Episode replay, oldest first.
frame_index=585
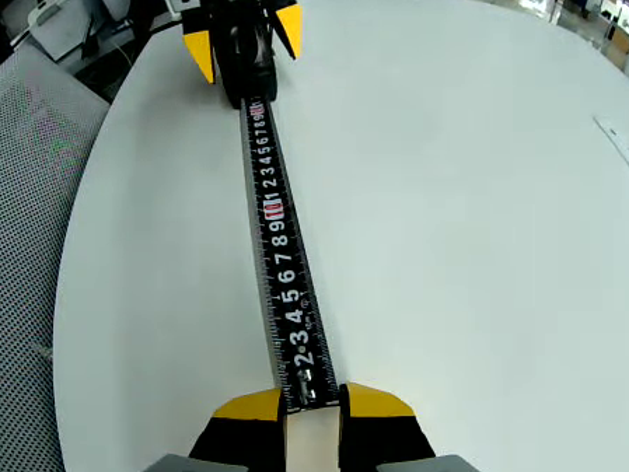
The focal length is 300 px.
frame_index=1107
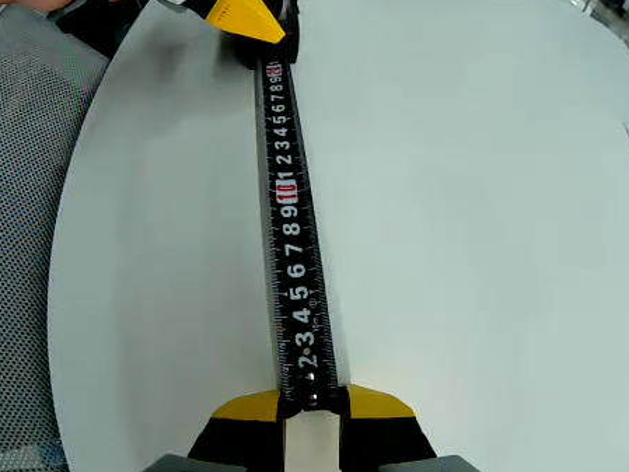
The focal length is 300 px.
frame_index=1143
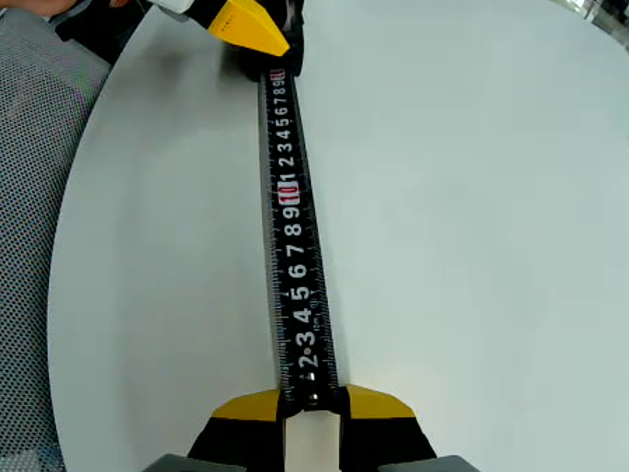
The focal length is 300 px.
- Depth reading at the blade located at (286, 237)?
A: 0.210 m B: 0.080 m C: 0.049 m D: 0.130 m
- D
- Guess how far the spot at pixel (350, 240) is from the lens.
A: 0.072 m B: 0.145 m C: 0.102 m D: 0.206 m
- B
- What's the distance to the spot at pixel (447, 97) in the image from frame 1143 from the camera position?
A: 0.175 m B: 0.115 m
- A
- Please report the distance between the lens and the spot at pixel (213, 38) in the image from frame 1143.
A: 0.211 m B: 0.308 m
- A
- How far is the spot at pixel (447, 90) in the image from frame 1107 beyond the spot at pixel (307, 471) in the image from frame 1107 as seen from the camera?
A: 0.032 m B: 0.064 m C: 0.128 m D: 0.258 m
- B
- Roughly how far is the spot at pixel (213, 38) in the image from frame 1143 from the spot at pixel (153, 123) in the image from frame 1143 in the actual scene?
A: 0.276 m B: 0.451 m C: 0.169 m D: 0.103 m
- D
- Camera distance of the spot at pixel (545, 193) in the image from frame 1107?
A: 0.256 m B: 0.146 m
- B
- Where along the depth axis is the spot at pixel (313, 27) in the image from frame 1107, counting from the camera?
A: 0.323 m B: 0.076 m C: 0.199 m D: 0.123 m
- C
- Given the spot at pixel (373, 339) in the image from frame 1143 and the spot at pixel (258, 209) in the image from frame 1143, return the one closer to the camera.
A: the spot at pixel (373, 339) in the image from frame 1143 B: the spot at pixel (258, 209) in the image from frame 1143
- A
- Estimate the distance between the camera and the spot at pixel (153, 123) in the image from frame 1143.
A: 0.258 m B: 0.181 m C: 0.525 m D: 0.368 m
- B
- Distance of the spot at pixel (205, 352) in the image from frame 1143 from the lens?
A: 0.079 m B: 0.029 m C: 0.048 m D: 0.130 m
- D
